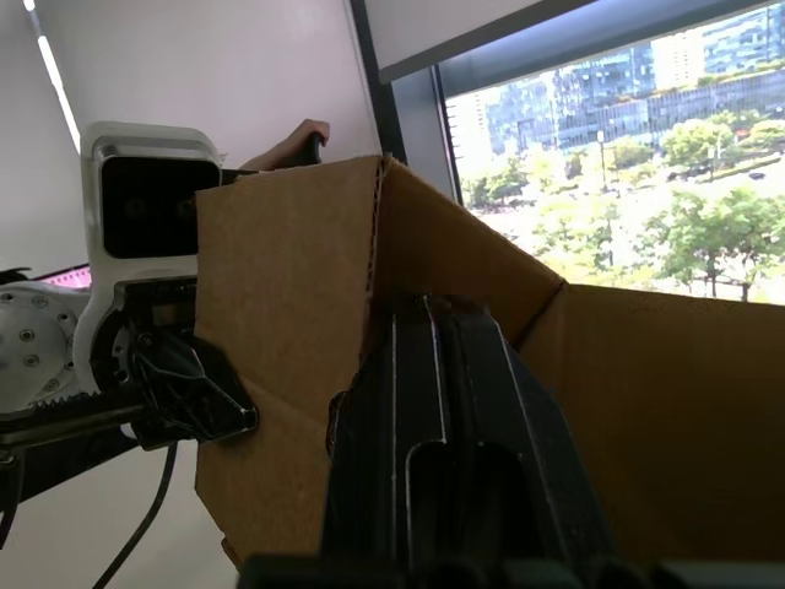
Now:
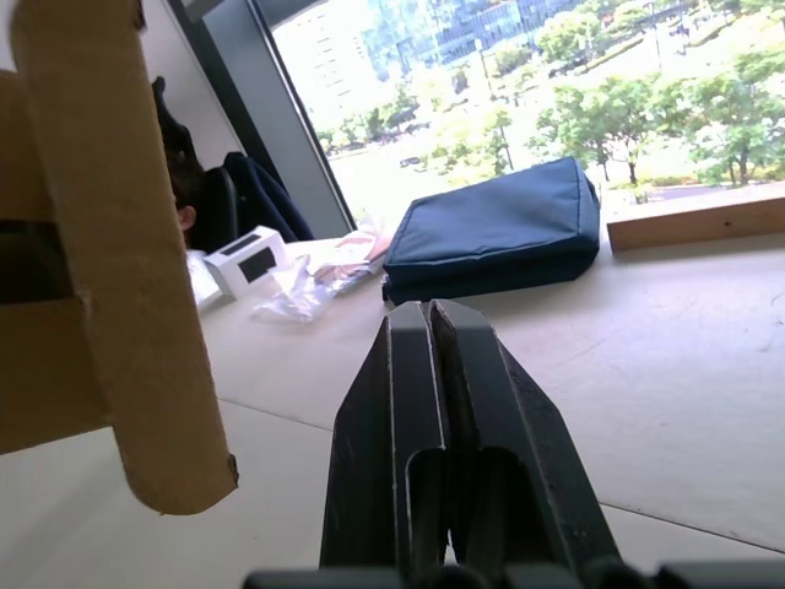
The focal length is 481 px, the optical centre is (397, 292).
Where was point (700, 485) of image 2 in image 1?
out of view
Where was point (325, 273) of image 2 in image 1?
hidden
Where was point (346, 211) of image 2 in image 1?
hidden
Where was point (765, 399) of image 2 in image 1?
out of view
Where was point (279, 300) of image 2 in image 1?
hidden
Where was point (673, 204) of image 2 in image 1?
out of view
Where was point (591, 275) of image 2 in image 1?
out of view
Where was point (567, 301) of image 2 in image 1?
out of view
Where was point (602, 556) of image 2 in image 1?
on the gripper
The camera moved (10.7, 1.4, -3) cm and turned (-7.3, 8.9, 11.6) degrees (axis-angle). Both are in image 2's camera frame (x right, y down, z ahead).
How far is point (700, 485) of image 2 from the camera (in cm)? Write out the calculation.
In image 1: out of view, so can't triangulate
Depth ≈ 23.1 cm
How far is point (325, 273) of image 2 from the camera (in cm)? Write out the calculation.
In image 1: hidden, so can't triangulate
Depth ≈ 64.7 cm
